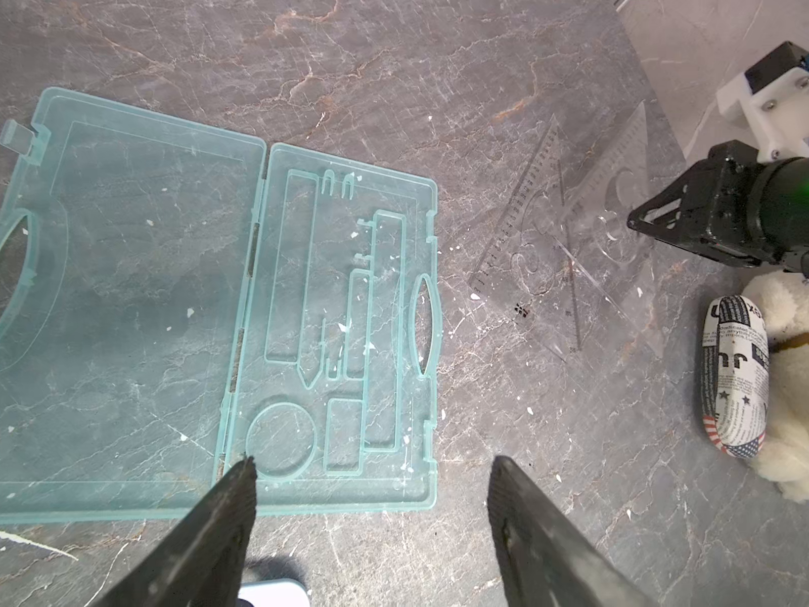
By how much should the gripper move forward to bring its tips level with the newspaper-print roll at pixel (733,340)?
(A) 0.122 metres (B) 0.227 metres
(B) 0.227 metres

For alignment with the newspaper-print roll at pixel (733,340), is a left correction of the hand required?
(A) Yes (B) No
(B) No

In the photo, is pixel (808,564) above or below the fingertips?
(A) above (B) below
(B) below

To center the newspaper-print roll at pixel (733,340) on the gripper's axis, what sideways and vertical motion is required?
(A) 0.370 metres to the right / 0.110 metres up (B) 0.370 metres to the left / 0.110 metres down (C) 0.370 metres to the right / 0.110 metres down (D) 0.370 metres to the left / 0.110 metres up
(C) 0.370 metres to the right / 0.110 metres down

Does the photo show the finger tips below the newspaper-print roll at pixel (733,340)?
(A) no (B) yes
(B) yes

